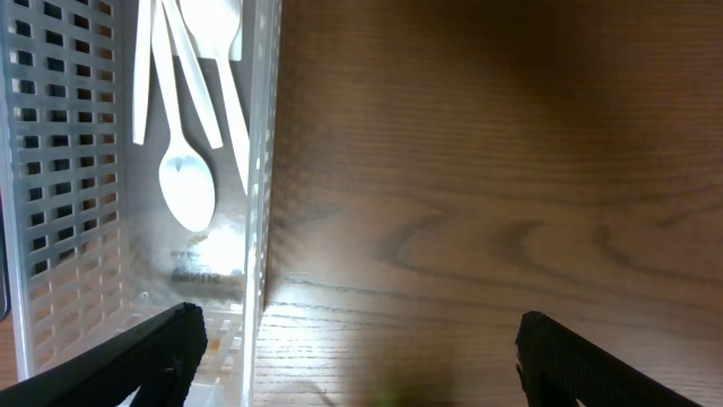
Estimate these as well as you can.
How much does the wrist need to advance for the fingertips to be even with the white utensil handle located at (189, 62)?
It's 188 millimetres.
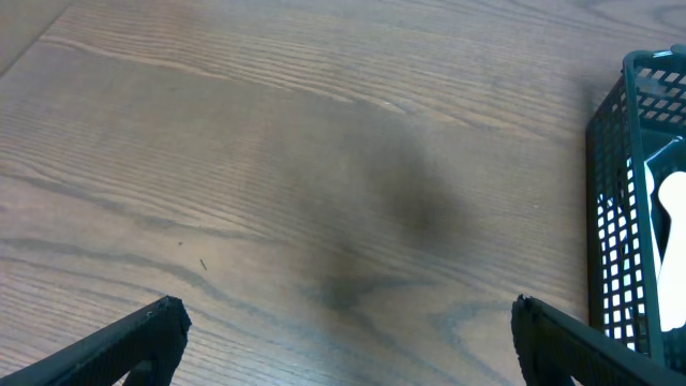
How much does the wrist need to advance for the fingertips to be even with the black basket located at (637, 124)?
It's 213 millimetres.
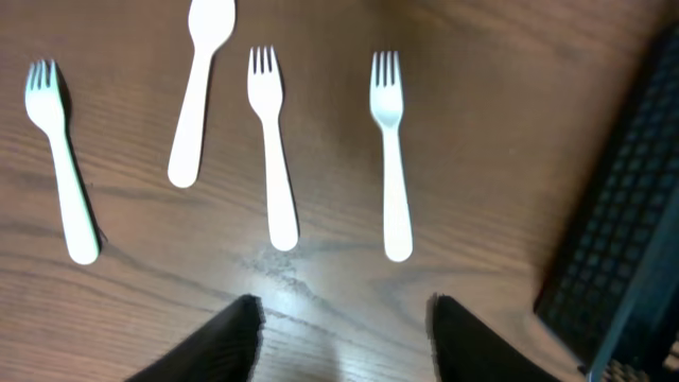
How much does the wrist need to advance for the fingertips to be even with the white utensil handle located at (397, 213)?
It's 171 millimetres.
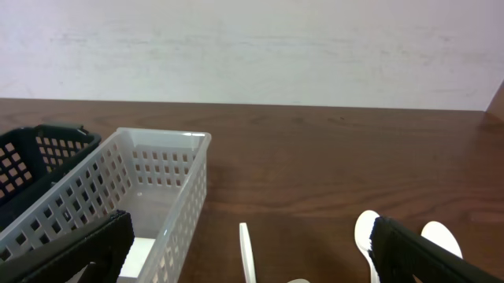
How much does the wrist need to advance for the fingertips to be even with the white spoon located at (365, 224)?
It's 164 millimetres.
